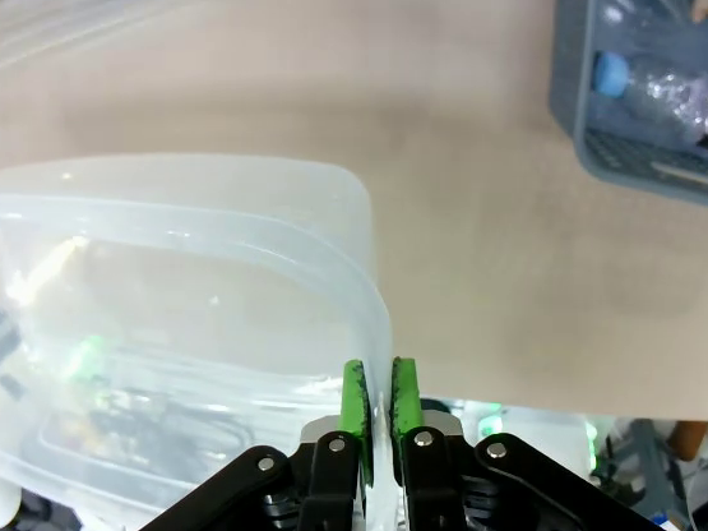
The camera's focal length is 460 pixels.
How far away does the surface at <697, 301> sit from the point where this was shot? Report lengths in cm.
36.2 centimetres
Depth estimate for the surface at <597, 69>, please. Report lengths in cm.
29.7 centimetres
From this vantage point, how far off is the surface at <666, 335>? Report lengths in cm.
38.3 centimetres
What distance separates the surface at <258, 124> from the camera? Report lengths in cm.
36.8 centimetres
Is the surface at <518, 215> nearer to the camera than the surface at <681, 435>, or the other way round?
the surface at <518, 215>
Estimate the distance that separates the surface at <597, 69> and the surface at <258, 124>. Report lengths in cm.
27.5 centimetres
